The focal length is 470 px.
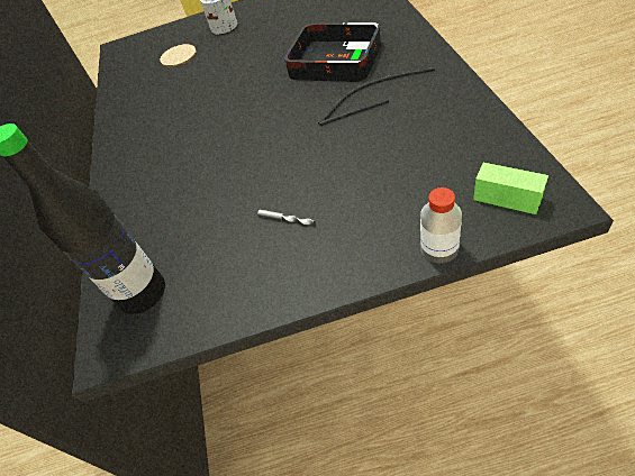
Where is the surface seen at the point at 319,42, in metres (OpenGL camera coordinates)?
(0.005, 0.430, -1.038)

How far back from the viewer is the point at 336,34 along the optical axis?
101.3 cm

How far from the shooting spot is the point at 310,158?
812mm

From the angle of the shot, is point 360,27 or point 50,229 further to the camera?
point 360,27

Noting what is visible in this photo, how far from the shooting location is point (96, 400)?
0.804 metres

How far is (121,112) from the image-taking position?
101.2 cm

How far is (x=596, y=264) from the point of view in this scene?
1.421 m

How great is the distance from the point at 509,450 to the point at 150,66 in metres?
1.266

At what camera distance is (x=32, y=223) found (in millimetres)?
782

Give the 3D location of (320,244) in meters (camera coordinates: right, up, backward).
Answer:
(0.005, -0.009, -0.692)

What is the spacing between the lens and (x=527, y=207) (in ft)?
2.150

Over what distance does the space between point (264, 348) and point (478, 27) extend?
1.861m

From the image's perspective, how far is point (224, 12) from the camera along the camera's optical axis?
110.5 centimetres

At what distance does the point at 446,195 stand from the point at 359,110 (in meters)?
0.352

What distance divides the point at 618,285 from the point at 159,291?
50.81 inches

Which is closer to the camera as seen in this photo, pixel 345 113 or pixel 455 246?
pixel 455 246

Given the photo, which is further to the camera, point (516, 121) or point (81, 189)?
point (516, 121)

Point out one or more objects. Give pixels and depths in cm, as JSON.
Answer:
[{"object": "bottle", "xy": [83, 227], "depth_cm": 53.6}, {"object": "block", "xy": [509, 188], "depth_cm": 64.5}]
